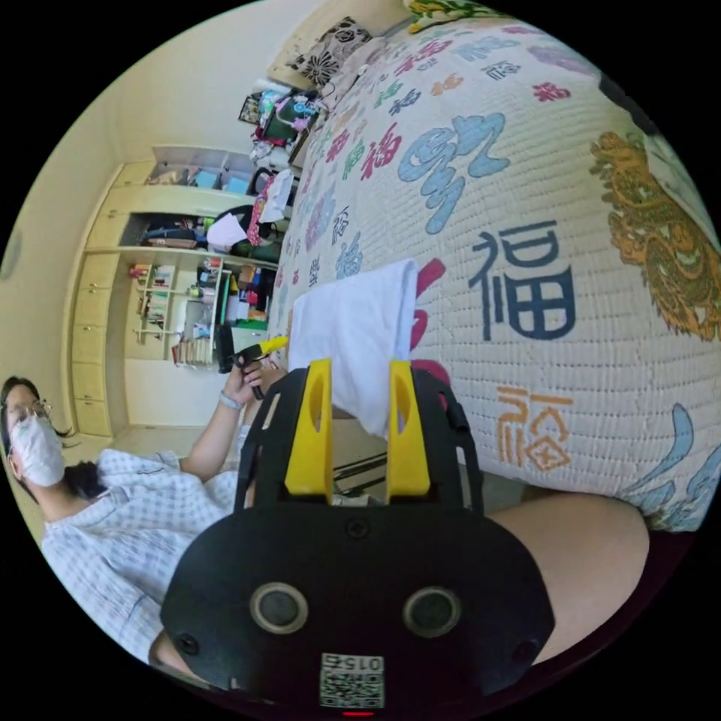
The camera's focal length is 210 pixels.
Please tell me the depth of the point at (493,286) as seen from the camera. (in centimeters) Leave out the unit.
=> 14.9
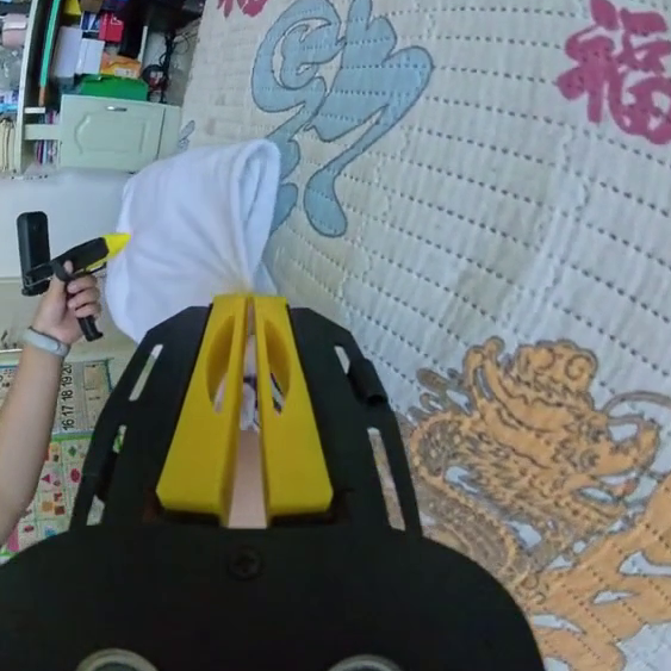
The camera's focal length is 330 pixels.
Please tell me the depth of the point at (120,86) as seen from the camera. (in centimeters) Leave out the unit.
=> 143.4
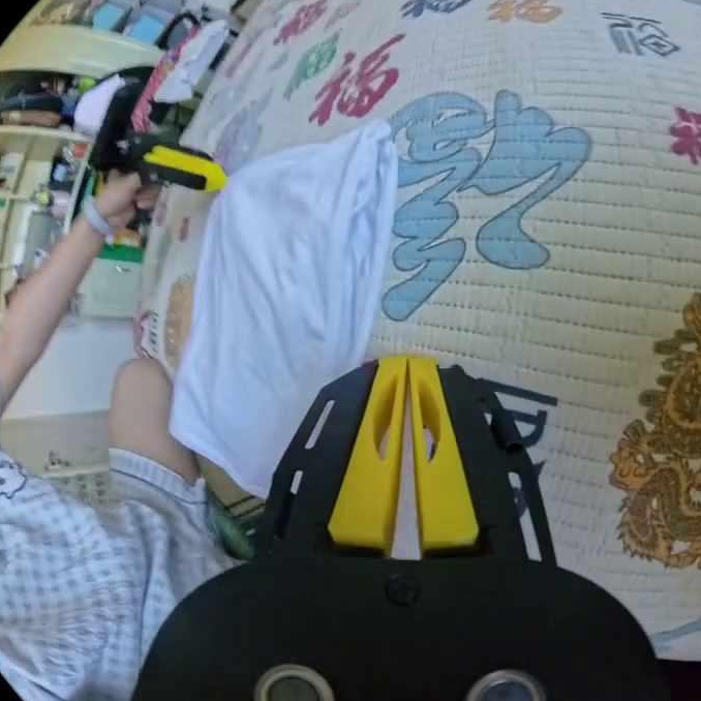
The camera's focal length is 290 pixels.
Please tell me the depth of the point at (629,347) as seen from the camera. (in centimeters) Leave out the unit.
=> 11.7
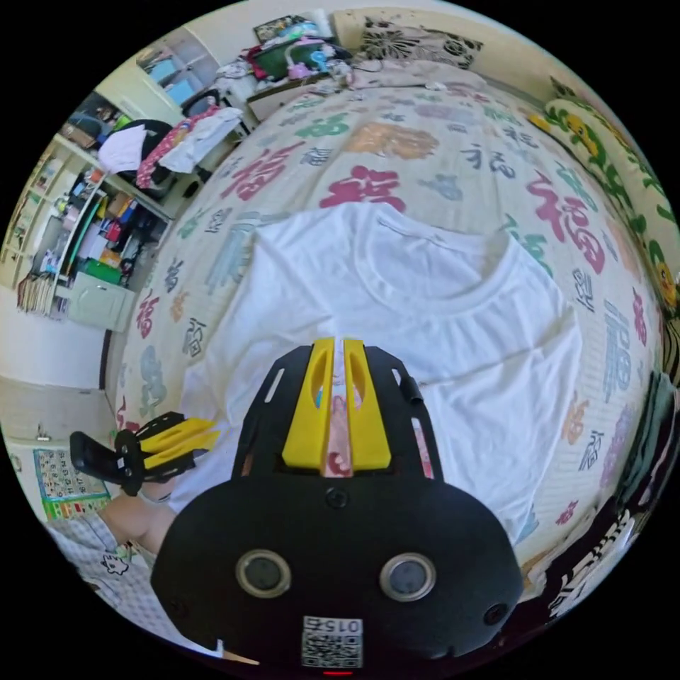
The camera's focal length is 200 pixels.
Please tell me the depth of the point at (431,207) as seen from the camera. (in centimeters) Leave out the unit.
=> 25.1
